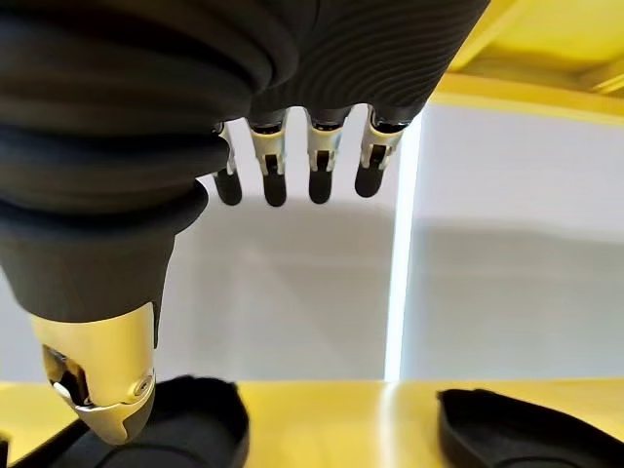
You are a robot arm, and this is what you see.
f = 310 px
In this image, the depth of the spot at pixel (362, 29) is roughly 2.6 in.
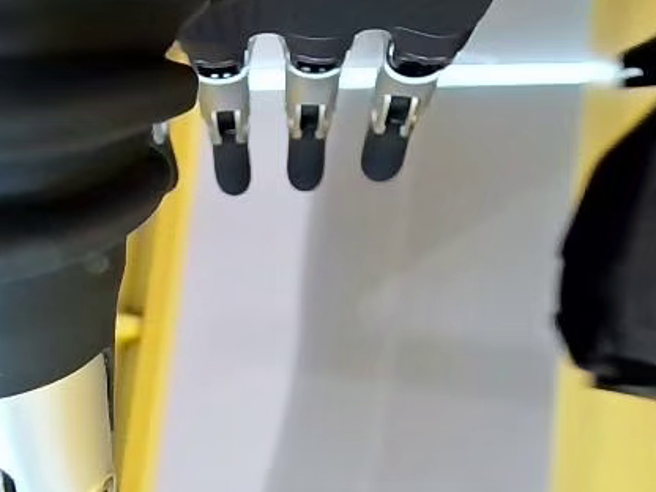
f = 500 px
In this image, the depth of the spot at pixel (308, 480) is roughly 26.3 in.
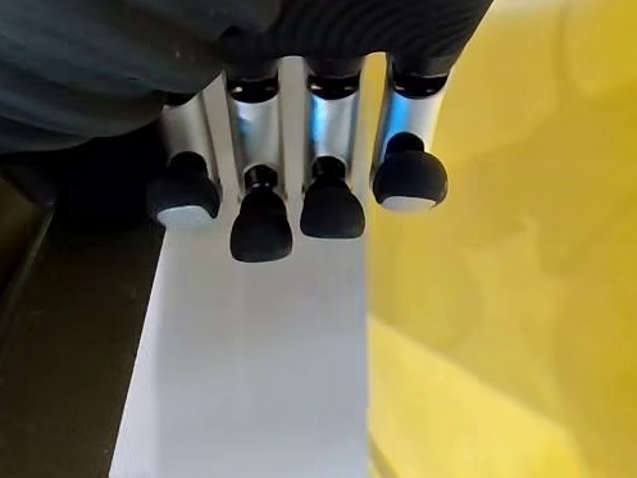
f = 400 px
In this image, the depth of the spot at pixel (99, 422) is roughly 3.2 in.
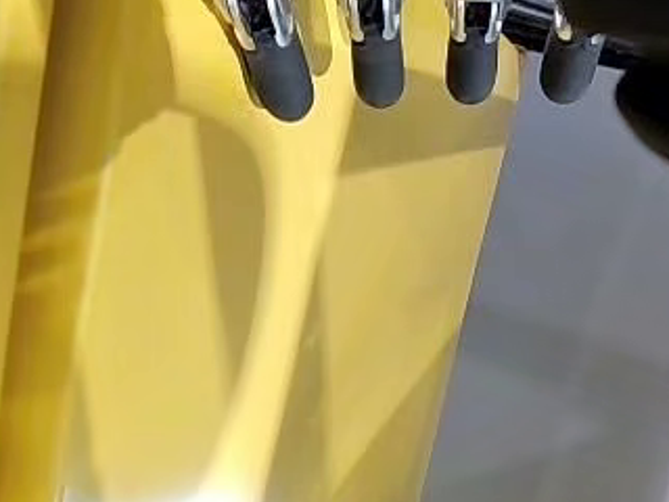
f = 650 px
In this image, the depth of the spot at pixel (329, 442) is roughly 10.6 in.
